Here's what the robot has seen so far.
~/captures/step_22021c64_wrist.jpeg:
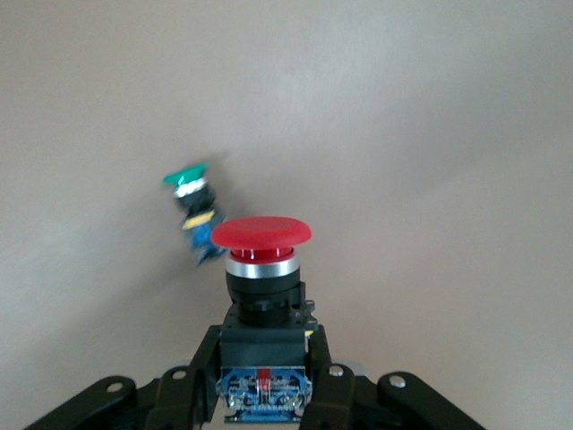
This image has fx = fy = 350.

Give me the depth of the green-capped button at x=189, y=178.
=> 282mm
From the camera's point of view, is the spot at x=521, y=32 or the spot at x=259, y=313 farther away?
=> the spot at x=521, y=32
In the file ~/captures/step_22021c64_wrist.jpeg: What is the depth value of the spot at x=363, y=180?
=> 320mm
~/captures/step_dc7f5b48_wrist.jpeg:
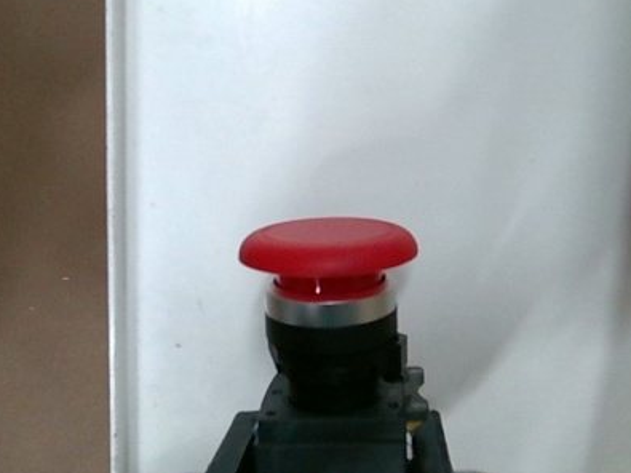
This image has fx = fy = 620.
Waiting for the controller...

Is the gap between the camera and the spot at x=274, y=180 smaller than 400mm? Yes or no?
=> yes
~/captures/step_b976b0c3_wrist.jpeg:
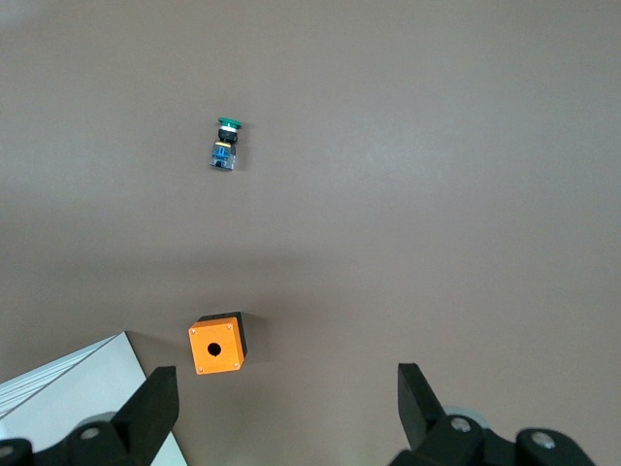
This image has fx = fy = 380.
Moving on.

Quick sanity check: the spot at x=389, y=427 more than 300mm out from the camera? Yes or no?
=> yes
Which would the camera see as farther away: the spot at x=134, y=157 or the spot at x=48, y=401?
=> the spot at x=134, y=157
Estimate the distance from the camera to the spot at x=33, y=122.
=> 629mm
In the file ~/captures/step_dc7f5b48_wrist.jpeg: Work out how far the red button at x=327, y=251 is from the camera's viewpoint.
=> 132mm
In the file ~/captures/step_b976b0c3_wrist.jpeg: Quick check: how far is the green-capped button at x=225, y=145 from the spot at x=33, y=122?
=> 340mm
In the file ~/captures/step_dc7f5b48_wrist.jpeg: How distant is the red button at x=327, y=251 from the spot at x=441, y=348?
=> 87mm
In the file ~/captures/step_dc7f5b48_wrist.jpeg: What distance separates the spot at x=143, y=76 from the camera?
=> 186mm
